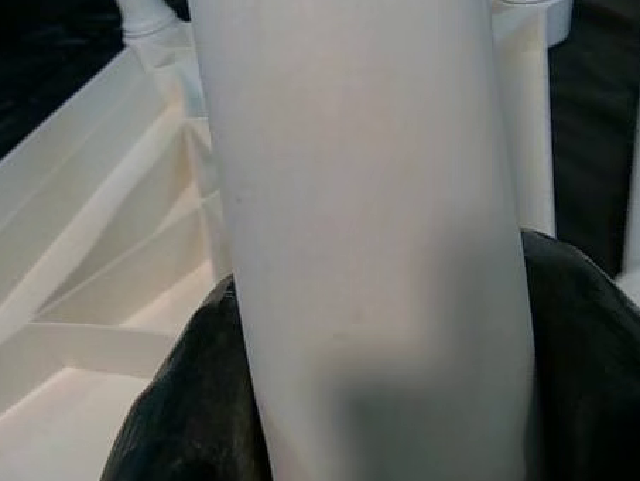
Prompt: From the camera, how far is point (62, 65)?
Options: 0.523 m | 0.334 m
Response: 0.523 m

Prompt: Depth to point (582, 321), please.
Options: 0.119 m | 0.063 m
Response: 0.063 m

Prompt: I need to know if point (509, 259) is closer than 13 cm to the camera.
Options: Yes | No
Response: Yes

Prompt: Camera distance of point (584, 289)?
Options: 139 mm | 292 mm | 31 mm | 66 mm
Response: 66 mm

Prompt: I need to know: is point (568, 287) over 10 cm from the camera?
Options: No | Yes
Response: No

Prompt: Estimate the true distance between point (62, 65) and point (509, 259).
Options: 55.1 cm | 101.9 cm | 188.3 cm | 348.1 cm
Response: 55.1 cm

